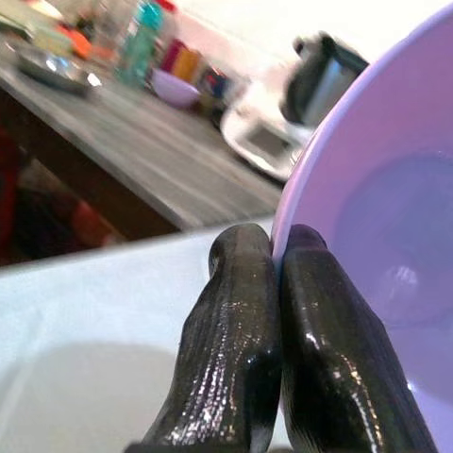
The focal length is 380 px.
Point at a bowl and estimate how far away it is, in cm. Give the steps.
Location: (176, 92)
Edge pixels: (152, 79), (193, 101)
Size in pixels = √((193 − 152)² + (101 − 79)²) = 47 px
Real size ≈ 12.5 cm
Distance from the camera = focal length × real size ÷ size in pixels = 380 × 12.5 ÷ 47 = 101.1 cm
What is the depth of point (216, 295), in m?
0.066
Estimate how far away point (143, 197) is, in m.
0.464
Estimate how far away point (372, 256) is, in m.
0.136
